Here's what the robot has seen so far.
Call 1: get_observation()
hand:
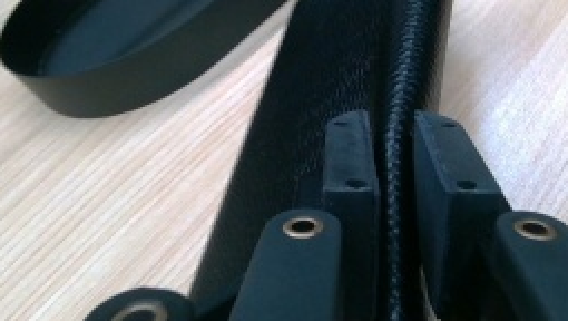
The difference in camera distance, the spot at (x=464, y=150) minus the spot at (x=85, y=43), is -0.230 metres.
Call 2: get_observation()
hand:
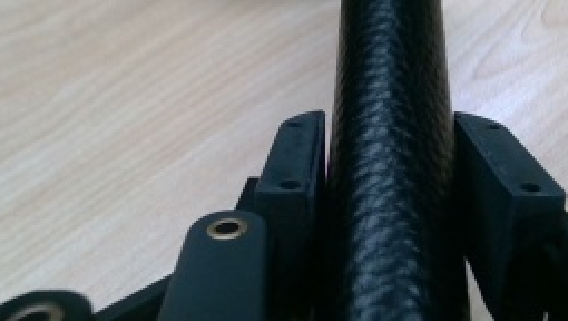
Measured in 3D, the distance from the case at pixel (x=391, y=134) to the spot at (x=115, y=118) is 0.161 metres.
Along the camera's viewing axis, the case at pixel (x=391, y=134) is 0.084 metres out.
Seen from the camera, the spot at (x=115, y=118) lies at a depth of 0.217 metres.
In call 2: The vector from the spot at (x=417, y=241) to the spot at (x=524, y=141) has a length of 0.119 metres.
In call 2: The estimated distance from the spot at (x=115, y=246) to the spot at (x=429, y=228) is 0.135 metres.
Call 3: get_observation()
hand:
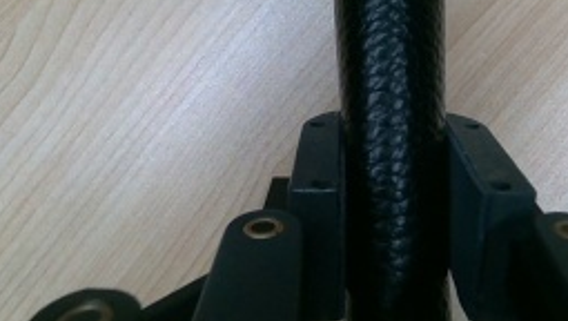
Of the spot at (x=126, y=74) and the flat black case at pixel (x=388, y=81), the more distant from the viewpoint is the spot at (x=126, y=74).
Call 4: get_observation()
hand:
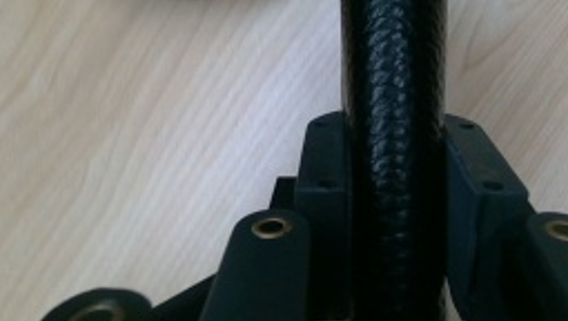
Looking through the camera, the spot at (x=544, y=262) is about 0.061 metres away.
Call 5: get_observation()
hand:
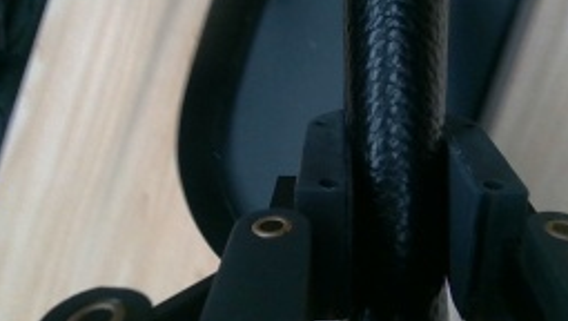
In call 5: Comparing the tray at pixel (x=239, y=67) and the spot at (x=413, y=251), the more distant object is the tray at pixel (x=239, y=67).
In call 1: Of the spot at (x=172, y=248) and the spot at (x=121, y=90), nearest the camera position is the spot at (x=172, y=248).
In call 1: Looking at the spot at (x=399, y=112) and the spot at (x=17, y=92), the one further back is the spot at (x=17, y=92).
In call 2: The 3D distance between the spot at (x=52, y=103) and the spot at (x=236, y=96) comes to 0.086 metres.
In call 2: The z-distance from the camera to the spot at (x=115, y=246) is 0.181 metres.
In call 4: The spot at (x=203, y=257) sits 0.226 metres from the camera.
